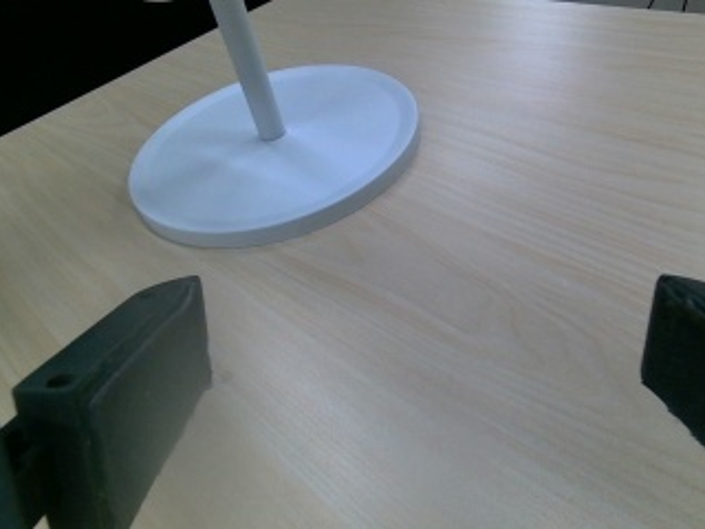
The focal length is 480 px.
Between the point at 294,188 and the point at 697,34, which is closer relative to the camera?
the point at 294,188

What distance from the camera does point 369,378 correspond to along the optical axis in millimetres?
203

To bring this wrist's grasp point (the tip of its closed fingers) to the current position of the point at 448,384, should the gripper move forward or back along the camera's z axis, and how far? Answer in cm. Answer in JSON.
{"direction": "forward", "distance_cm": 8.1}

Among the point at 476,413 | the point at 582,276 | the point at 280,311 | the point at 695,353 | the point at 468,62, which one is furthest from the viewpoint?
the point at 468,62

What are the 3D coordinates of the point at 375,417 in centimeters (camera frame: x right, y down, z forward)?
(0.9, 6.1, 19.0)

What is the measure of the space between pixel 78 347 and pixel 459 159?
0.263m

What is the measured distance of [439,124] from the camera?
1.083ft

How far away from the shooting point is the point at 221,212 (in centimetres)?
29.0

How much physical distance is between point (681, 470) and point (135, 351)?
0.173 metres

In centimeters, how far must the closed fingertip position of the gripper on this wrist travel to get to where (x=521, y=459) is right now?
9.5

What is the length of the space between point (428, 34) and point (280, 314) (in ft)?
1.086

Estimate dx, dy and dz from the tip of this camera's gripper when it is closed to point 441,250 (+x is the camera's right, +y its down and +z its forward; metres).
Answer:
(0.031, -0.014, 0.134)

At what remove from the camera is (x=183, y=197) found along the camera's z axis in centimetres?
31.1

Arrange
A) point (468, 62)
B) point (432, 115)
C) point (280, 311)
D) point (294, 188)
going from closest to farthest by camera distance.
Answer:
point (280, 311)
point (294, 188)
point (432, 115)
point (468, 62)

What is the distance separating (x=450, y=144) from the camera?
1.019 feet

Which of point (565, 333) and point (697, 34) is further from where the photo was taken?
point (697, 34)

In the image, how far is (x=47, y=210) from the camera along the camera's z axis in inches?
14.03

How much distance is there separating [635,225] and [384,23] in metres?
0.355

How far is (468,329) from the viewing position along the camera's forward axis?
8.22 inches

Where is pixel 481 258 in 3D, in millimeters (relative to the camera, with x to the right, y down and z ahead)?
(64, -3, 236)

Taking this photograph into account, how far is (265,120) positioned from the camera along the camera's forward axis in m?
0.329

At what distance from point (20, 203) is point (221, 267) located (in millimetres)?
207

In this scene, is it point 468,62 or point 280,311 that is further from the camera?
point 468,62

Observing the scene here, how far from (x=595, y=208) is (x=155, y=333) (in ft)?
0.772

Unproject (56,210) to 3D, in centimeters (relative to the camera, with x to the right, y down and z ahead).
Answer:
(-21.1, -3.9, 35.4)

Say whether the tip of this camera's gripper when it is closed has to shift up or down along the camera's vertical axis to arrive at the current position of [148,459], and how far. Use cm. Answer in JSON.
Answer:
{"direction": "down", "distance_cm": 2.2}

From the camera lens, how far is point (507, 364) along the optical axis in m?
0.193
